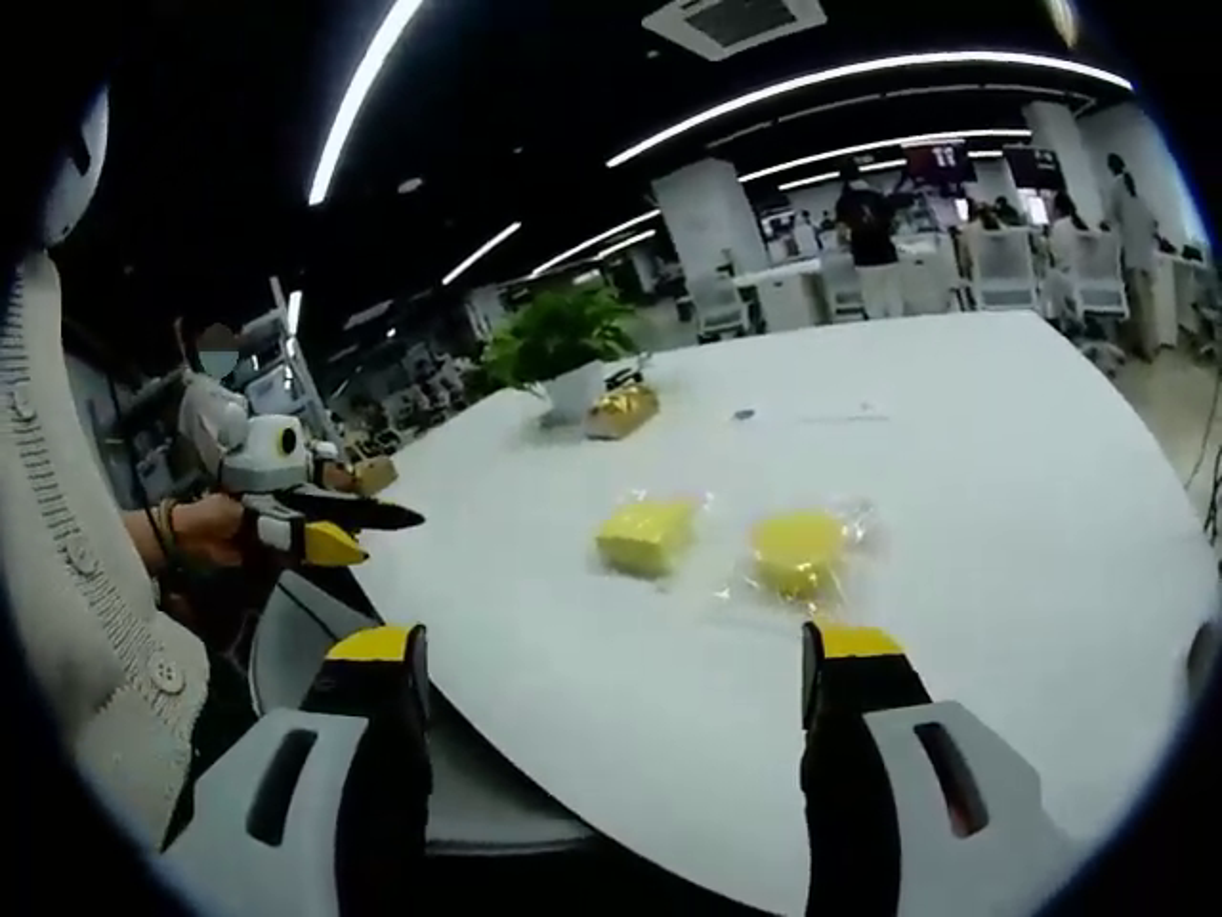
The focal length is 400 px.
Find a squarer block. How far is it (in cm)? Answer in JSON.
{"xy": [648, 535], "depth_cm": 39.4}
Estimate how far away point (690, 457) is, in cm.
61.1
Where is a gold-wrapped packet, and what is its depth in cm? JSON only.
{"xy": [623, 407], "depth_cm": 79.5}
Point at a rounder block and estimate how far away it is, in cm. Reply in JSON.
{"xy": [799, 551], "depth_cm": 29.8}
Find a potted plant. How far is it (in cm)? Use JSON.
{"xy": [564, 344], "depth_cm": 88.7}
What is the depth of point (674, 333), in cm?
463.1
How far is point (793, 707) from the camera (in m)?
0.211
